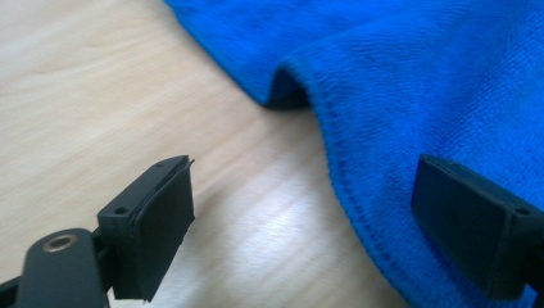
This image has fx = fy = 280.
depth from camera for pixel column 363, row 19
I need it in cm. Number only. 13.8
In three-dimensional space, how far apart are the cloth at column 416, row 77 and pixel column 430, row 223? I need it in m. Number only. 0.060
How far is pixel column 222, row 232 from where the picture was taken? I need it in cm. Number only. 10.4
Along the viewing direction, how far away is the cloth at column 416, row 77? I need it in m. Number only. 0.111
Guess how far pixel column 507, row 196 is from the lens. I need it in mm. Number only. 64
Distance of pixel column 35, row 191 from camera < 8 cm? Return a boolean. False
